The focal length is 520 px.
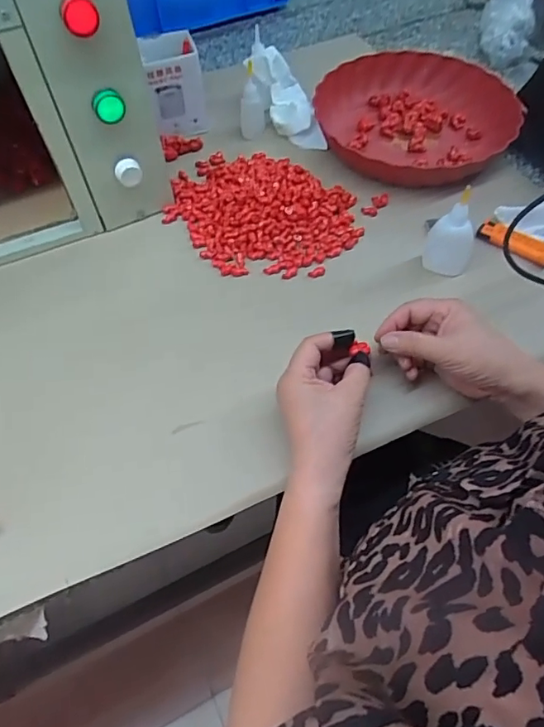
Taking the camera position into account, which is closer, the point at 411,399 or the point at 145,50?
the point at 411,399

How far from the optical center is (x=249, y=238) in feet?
1.86

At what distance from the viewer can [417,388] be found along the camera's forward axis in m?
0.48

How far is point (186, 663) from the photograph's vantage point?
39.44 inches

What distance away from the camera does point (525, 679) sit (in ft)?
0.52

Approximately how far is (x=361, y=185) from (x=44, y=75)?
0.35 metres

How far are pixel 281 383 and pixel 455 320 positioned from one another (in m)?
0.16

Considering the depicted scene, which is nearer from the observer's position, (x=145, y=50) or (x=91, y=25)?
(x=91, y=25)

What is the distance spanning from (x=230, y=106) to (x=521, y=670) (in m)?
0.74

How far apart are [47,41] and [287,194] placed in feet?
0.88

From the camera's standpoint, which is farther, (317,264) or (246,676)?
(317,264)

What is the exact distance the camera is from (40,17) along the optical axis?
432mm

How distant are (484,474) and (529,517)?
127mm

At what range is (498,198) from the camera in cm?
61.3

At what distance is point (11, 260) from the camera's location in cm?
56.6

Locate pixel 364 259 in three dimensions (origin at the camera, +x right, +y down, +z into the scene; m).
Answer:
(0.100, -0.112, 0.565)

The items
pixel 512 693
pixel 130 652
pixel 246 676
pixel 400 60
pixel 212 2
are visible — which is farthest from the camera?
pixel 130 652

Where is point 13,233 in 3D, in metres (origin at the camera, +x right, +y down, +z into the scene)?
(-0.289, -0.145, 0.584)

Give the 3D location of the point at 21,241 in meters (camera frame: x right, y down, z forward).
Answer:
(-0.275, -0.134, 0.574)

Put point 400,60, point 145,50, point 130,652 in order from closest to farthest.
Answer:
point 145,50 → point 400,60 → point 130,652

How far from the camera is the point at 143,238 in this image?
59.5 centimetres

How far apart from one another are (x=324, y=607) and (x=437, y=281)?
1.142 feet

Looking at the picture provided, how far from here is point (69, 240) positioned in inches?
22.99
